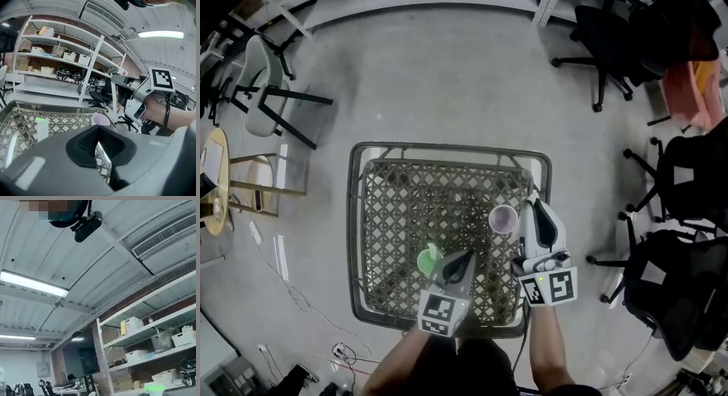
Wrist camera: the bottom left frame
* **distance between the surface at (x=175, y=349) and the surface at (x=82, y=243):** 2.1 metres
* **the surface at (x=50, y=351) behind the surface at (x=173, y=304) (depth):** 4.0 metres
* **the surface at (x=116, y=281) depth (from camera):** 3.0 metres
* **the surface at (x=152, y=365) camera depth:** 1.8 metres
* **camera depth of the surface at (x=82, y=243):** 2.1 metres
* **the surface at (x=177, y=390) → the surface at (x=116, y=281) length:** 2.6 metres
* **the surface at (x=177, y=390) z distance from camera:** 1.3 metres
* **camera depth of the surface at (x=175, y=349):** 1.1 metres
